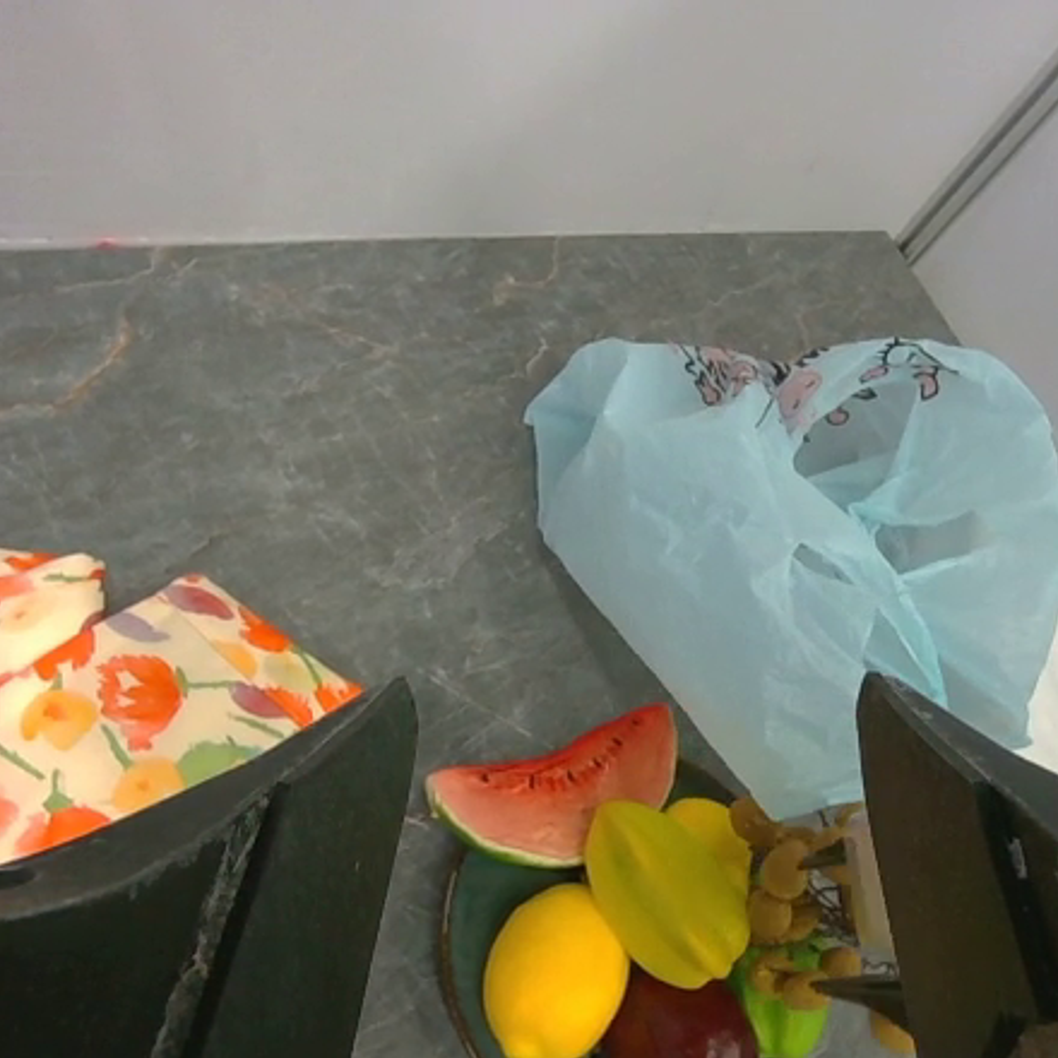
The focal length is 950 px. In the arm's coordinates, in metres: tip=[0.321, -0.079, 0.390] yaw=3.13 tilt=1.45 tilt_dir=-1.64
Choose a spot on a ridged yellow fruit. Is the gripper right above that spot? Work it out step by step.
Ridged yellow fruit: at (664, 890)
Going straight down, the gripper lands at: (324, 1009)
Error right in the picture: about 0.134 m
Error up in the picture: about 0.047 m
Picture right, in the arm's axes = (cos(yaw), sin(yaw)) = (cos(3.13), sin(3.13)) = (-1.000, 0.012)
Picture up, in the arm's axes = (-sin(yaw), cos(yaw)) = (-0.012, -1.000)
Move = error right * picture right + error up * picture up = 0.134 * (-1.000, 0.012) + 0.047 * (-0.012, -1.000) = (-0.135, -0.045) m
New position = tip + move = (0.321, -0.079) + (-0.135, -0.045) = (0.186, -0.124) m
Distance to move = sqrt((-0.135)^2 + (-0.045)^2) = 0.142 m
Lined up (within 0.02 m)? 0.142 >= 0.02, so no
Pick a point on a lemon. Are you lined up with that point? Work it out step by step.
Lemon: at (559, 967)
Going straight down, the gripper lands at: (324, 1009)
Error right in the picture: about 0.095 m
Error up in the picture: about 0.015 m
Picture right, in the arm's axes = (cos(yaw), sin(yaw)) = (cos(3.13), sin(3.13)) = (-1.000, 0.012)
Picture up, in the arm's axes = (-sin(yaw), cos(yaw)) = (-0.012, -1.000)
Move = error right * picture right + error up * picture up = 0.095 * (-1.000, 0.012) + 0.015 * (-0.012, -1.000) = (-0.095, -0.014) m
New position = tip + move = (0.321, -0.079) + (-0.095, -0.014) = (0.226, -0.093) m
Distance to move = sqrt((-0.095)^2 + (-0.014)^2) = 0.096 m
Lined up (within 0.02 m)? 0.096 >= 0.02, so no
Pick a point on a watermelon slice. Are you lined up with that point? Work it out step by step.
Watermelon slice: at (525, 811)
Going straight down, the gripper lands at: (324, 1009)
Error right in the picture: about 0.077 m
Error up in the picture: about 0.091 m
Picture right, in the arm's axes = (cos(yaw), sin(yaw)) = (cos(3.13), sin(3.13)) = (-1.000, 0.012)
Picture up, in the arm's axes = (-sin(yaw), cos(yaw)) = (-0.012, -1.000)
Move = error right * picture right + error up * picture up = 0.077 * (-1.000, 0.012) + 0.091 * (-0.012, -1.000) = (-0.078, -0.090) m
New position = tip + move = (0.321, -0.079) + (-0.078, -0.090) = (0.243, -0.169) m
Distance to move = sqrt((-0.078)^2 + (-0.090)^2) = 0.119 m
Lined up (within 0.02 m)? 0.119 >= 0.02, so no
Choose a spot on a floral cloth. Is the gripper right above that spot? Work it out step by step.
Floral cloth: at (22, 727)
Going straight down, the gripper lands at: (324, 1009)
Error right in the picture: about -0.154 m
Error up in the picture: about 0.103 m
Picture right, in the arm's axes = (cos(yaw), sin(yaw)) = (cos(3.13), sin(3.13)) = (-1.000, 0.012)
Picture up, in the arm's axes = (-sin(yaw), cos(yaw)) = (-0.012, -1.000)
Move = error right * picture right + error up * picture up = -0.154 * (-1.000, 0.012) + 0.103 * (-0.012, -1.000) = (0.153, -0.105) m
New position = tip + move = (0.321, -0.079) + (0.153, -0.105) = (0.474, -0.184) m
Distance to move = sqrt(0.153^2 + (-0.105)^2) = 0.186 m
Lined up (within 0.02 m)? 0.186 >= 0.02, so no
